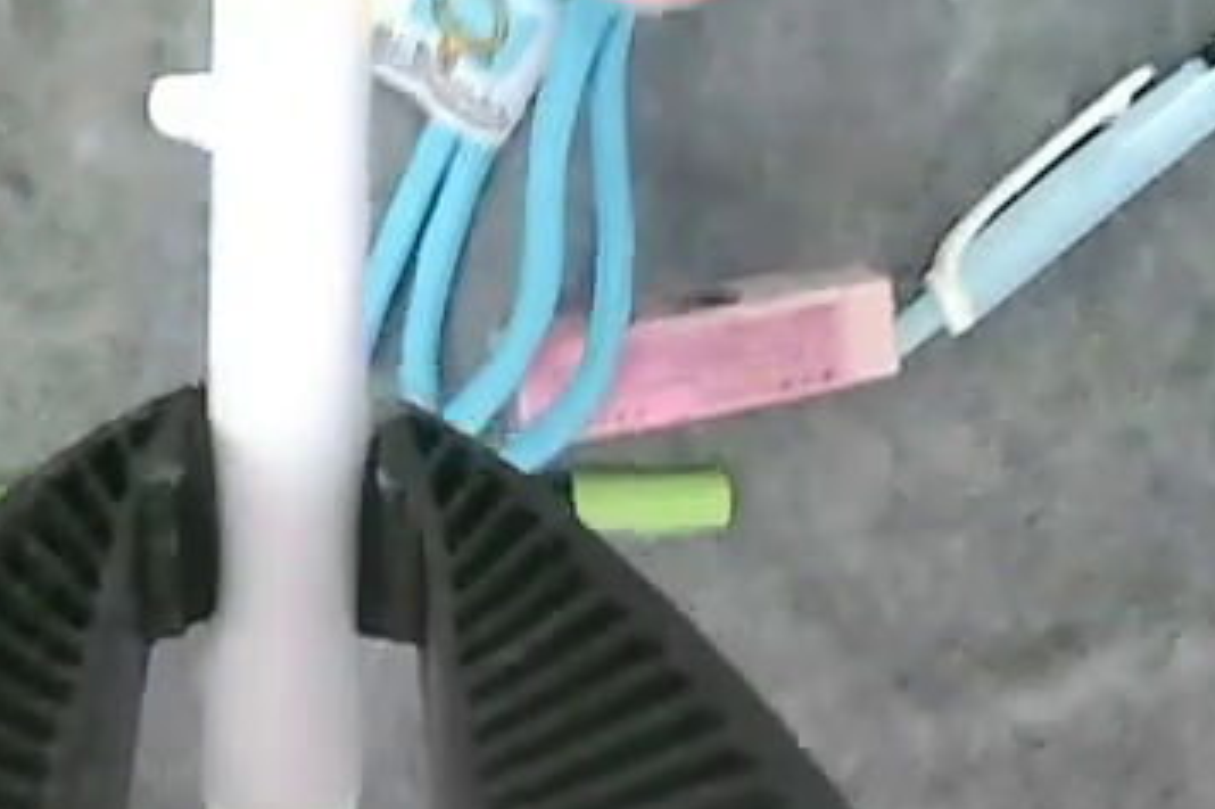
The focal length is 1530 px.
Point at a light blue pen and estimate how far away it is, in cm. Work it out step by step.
Location: (1155, 114)
Edge pixels: (1149, 65), (1206, 137)
Apparent size = √((1206 − 1149)² + (137 − 65)²) = 92 px
Physical size ≈ 1.4 cm
Distance = focal length × physical size / apparent size = 1530 × 1.4 / 92 = 23.3 cm
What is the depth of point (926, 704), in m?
0.26
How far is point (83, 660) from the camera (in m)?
0.10
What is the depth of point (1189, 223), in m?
0.24
